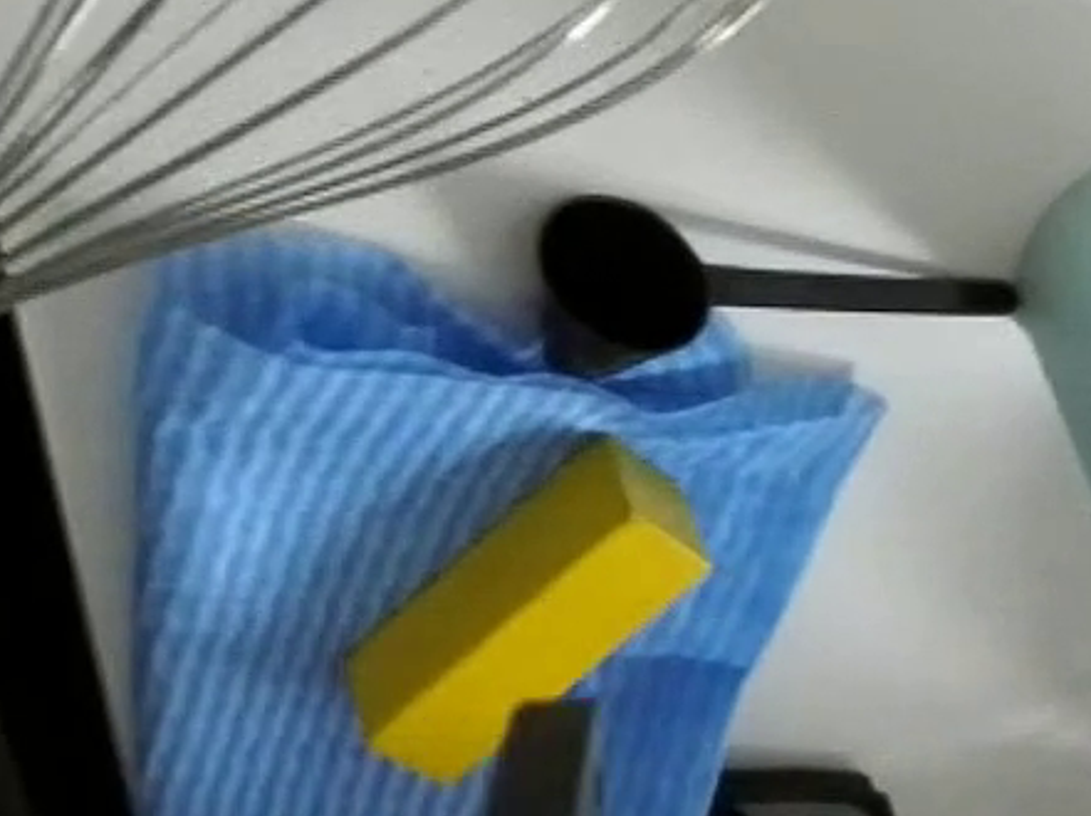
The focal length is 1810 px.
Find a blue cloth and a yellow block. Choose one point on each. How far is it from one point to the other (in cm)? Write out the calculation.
Blue cloth: pixel (359, 424), depth ~ 35.5 cm
Yellow block: pixel (580, 567), depth ~ 37.6 cm
Difference across the image ~ 5.0 cm
Depth difference = 37.6 - 35.5 = 2.1 cm
Total distance = sqrt(difference across the image**2 + depth difference**2) = sqrt(5.0**2 + 2.1**2) = 5.4 cm
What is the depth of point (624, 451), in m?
0.388
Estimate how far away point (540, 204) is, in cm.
35.5
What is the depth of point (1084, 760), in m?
0.528
